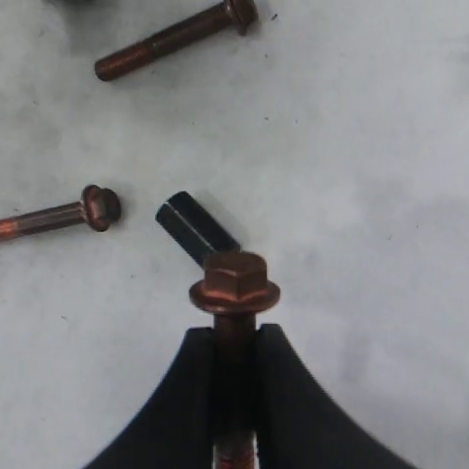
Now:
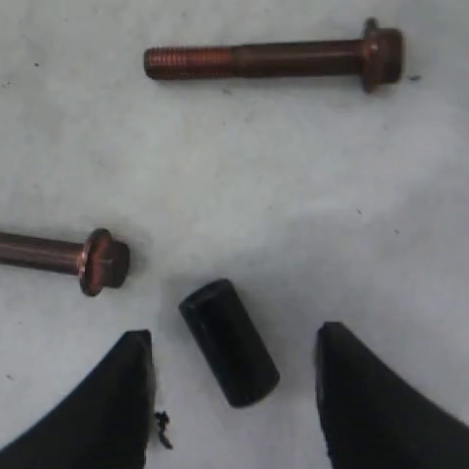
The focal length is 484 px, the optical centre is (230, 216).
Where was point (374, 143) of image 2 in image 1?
[261, 68]
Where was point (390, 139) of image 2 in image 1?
[271, 62]
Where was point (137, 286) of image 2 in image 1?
[132, 223]
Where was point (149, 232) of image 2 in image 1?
[130, 183]
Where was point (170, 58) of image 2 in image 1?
[108, 61]
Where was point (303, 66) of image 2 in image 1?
[191, 33]
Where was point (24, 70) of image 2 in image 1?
[27, 107]
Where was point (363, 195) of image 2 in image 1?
[266, 106]
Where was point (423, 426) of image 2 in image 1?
on the gripper
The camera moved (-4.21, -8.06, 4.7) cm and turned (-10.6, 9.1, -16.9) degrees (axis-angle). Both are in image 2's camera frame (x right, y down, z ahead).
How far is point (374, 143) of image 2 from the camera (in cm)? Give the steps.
In image 1: (261, 68)
Lens distortion: small
With the camera's turn undone = (261, 68) rotated by (10.6, -9.1, 16.9) degrees = (243, -29)
Shift in y = -29 - 143 = -172 px
Pixels from centre = -29 - 216 = -245 px
Depth = (focal length · move down - pixels from centre · move ahead) / shift = (484 · (-8.06) - (-245) · 4.7) / (-172) = (-3901.04 - (-1151.5)) / (-172) = -2749.54 / (-172) = 16.0 cm
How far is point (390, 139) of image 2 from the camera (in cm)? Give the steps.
In image 1: (271, 62)
Lens distortion: small
With the camera's turn undone = (271, 62) rotated by (10.6, -9.1, 16.9) degrees = (255, -32)
Shift in y = -32 - 139 = -171 px
Pixels from centre = -32 - 216 = -248 px
Depth = (focal length · move down - pixels from centre · move ahead) / shift = (484 · (-8.06) - (-248) · 4.7) / (-171) = (-3901.04 - (-1165.6)) / (-171) = -2735.44 / (-171) = 16.0 cm
